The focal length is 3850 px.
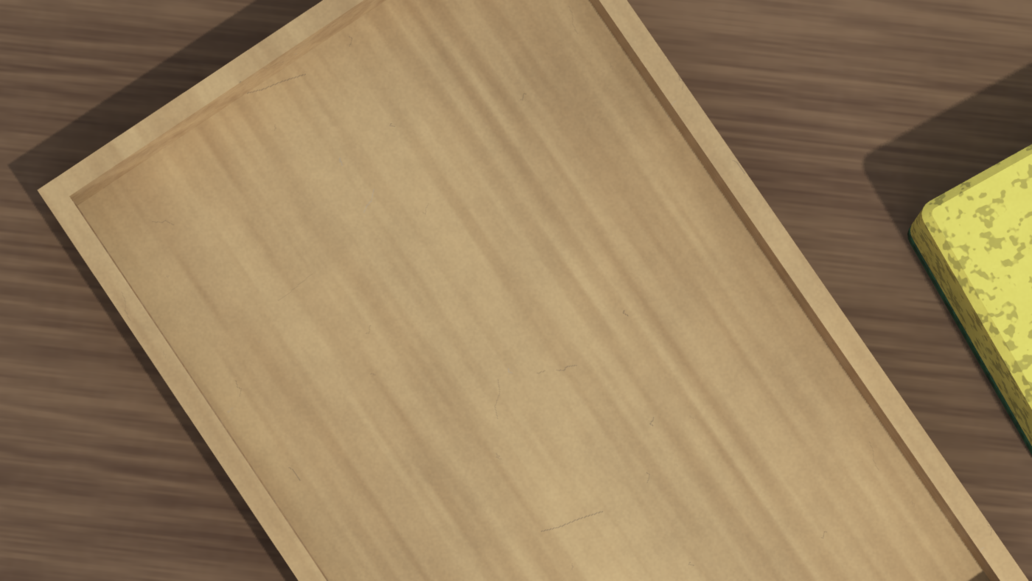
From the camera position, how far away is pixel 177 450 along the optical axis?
0.868m

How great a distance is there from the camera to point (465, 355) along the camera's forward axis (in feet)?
2.843

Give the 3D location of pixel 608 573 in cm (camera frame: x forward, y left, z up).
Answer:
(86.0, -2.1, -6.3)

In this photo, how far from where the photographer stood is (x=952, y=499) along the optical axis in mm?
847

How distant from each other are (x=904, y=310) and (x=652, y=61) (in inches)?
3.18

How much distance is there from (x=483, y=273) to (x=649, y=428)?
0.051 meters

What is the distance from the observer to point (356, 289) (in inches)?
34.20

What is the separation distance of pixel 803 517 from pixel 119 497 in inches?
6.06

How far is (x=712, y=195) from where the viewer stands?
0.870 m

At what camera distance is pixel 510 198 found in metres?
0.871

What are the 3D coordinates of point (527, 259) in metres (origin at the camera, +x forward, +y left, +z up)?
(0.869, -0.003, 0.007)

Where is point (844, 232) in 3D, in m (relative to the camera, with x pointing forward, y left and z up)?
(0.872, -0.074, 0.013)

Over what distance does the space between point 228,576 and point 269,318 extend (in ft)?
0.192

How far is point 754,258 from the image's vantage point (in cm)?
86.9

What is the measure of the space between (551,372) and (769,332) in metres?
0.050

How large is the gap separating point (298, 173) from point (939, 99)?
0.481 feet

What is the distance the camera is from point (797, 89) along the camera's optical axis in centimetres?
87.6

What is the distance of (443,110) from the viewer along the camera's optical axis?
0.873 m
